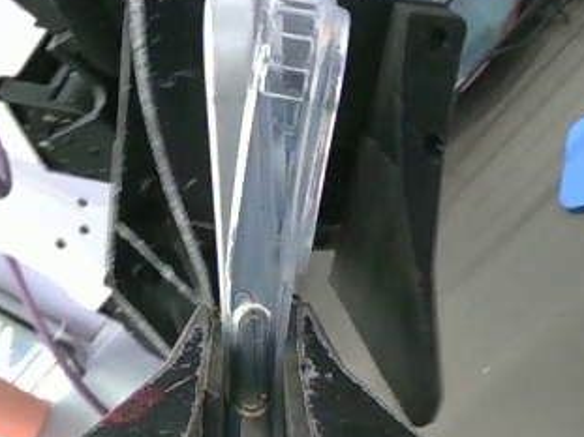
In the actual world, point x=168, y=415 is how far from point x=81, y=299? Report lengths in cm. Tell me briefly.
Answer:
About 46.6 cm.
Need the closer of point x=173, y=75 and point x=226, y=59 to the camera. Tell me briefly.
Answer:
It's point x=226, y=59.
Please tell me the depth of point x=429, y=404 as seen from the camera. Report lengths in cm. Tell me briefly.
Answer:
20.4 cm or so.
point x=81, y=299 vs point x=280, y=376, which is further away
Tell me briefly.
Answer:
Farther: point x=81, y=299
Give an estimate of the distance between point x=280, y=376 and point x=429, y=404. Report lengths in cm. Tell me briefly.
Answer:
Best guess: 10.1 cm.
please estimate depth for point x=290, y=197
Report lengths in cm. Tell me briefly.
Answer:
Approximately 13.0 cm.
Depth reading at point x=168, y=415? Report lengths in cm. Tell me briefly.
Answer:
It's 8.9 cm away.
